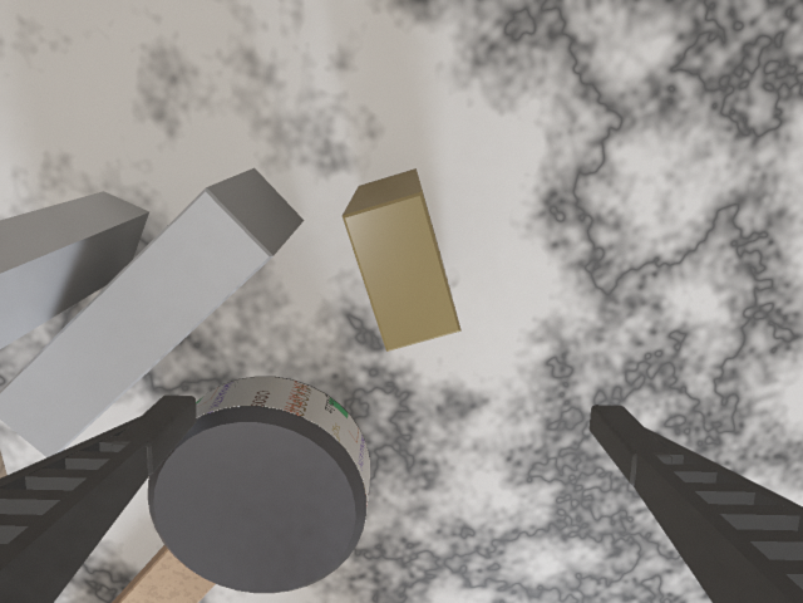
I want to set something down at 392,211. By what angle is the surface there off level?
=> about 1 deg
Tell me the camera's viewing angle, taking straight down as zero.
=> about 18 deg
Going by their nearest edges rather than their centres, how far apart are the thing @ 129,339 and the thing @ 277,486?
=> about 0.024 meters
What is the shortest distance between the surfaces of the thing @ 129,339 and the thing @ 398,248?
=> about 0.024 meters
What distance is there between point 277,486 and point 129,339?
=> about 0.082 meters
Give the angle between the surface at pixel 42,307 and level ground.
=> about 90 deg
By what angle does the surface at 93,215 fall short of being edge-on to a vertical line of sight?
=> about 0 deg
